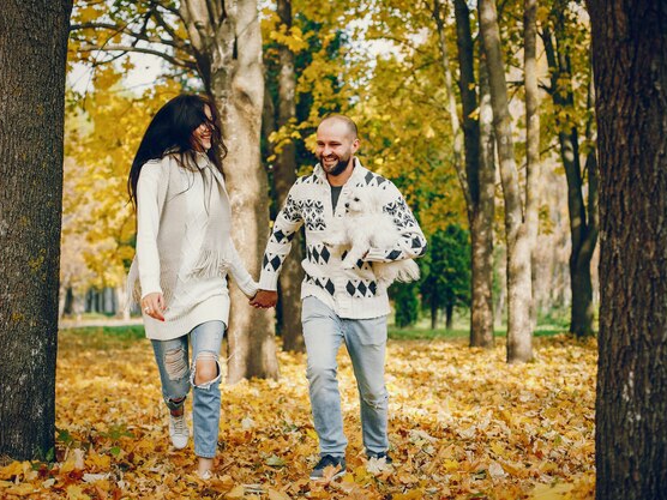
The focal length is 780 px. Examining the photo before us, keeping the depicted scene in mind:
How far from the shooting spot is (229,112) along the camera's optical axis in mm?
9744

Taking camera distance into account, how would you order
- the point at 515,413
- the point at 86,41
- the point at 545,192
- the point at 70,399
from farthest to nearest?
the point at 545,192 > the point at 86,41 > the point at 70,399 > the point at 515,413

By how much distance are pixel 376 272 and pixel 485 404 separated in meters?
3.88

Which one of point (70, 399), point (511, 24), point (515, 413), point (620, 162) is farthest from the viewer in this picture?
point (511, 24)

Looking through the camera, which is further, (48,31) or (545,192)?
(545,192)

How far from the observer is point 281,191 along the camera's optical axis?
15.0m

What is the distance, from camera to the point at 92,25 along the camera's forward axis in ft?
37.1

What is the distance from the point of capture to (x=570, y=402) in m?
7.98

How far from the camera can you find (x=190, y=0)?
1018cm

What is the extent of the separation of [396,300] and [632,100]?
94.6 ft

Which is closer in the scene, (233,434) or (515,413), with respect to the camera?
(233,434)

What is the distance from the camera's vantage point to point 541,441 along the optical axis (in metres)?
5.92

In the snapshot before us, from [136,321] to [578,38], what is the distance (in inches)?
1678

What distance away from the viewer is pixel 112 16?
12860 millimetres

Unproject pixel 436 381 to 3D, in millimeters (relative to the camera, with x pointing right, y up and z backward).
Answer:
(1369, -1761, -10437)

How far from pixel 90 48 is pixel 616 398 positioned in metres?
10.5

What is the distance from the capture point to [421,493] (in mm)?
4298

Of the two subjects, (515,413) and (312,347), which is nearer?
(312,347)

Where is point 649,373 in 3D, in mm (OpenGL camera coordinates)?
(1282, -501, -3182)

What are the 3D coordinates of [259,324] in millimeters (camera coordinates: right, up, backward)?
(-980, -988, -10357)

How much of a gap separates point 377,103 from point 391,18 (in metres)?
1.99

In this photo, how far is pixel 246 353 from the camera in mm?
10277

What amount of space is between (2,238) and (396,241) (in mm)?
2322
